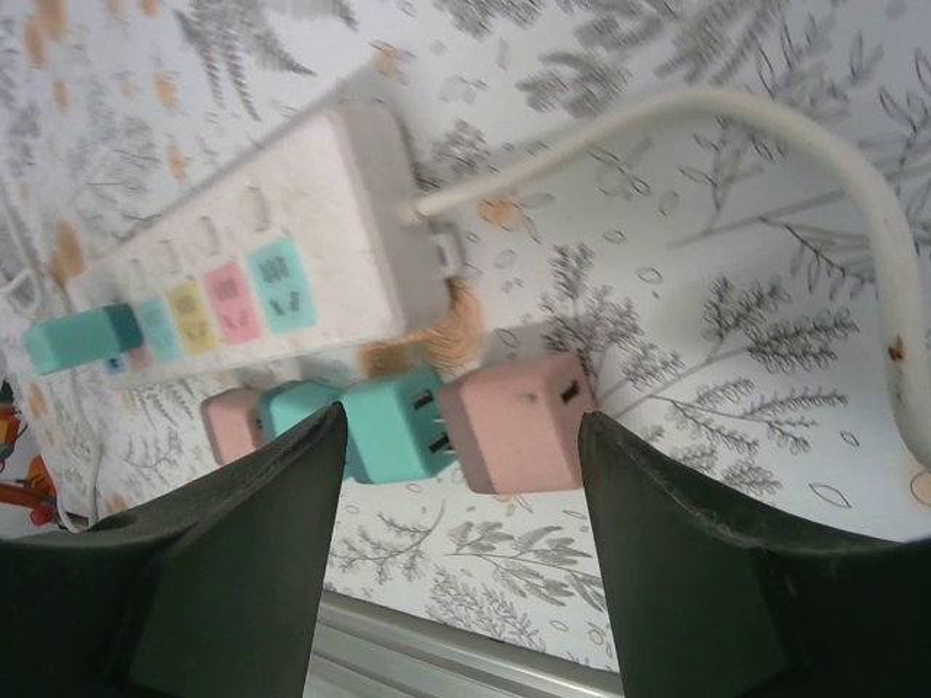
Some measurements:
**Question:** Suppose someone mistakenly exchanged the positions of the teal plug at pixel [102, 333] and the power strip at pixel [288, 258]. Would the teal plug at pixel [102, 333] end up on the right or left of the power strip at pixel [288, 258] from this camera's view?
**Answer:** right

**Question:** Would the right arm have the shorter reach to the teal plug at pixel [102, 333], if arms stood at the photo's left and right edges?
**Answer:** no

